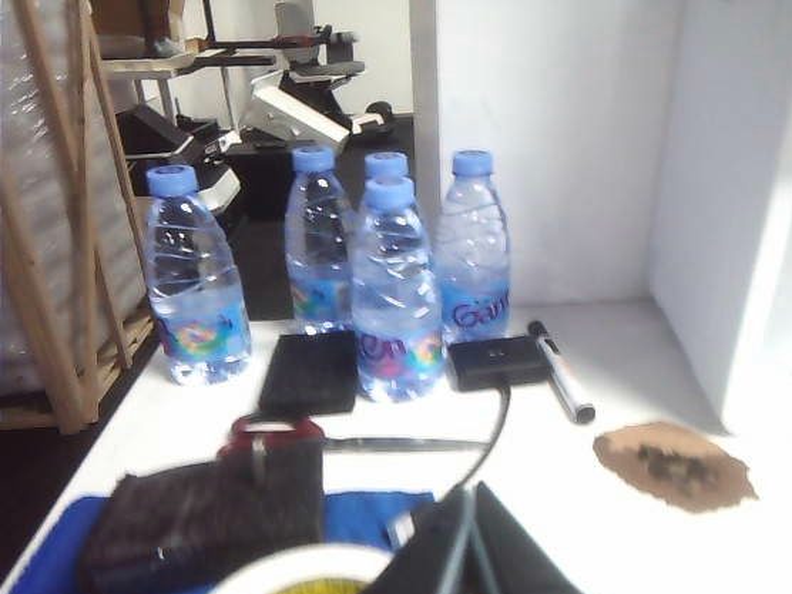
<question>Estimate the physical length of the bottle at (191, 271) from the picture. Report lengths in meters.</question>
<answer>around 0.159 m</answer>
